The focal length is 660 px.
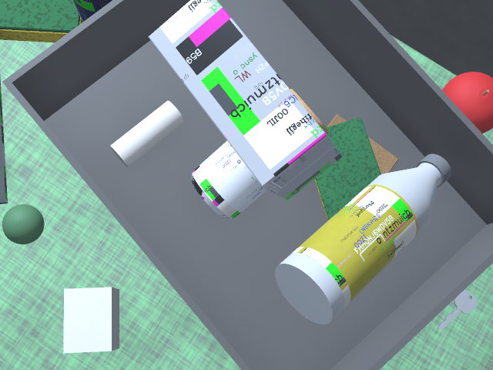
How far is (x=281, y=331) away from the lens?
2.187 feet

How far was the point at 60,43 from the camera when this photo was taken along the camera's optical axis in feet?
1.93

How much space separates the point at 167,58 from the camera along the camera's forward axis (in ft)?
1.74

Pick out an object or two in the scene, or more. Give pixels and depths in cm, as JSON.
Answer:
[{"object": "box", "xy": [245, 98], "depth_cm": 51.0}, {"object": "cylinder", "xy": [147, 133], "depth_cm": 67.0}]

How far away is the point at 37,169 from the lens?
687mm

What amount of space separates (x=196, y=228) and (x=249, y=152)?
19.9cm

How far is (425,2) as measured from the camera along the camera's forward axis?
4.153 feet

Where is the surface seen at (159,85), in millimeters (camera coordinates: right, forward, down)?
(-94, 709, -108)

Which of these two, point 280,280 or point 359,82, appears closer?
point 280,280

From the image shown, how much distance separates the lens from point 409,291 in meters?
0.68

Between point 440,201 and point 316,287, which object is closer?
point 316,287

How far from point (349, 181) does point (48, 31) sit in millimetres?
346

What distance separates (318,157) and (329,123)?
190mm

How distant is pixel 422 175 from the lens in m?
0.60

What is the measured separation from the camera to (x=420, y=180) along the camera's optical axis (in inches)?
23.12

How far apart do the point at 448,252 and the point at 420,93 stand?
17.8 centimetres

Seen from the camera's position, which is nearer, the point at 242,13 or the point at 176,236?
the point at 176,236

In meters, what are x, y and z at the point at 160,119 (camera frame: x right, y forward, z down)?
(-0.088, 0.673, -0.067)
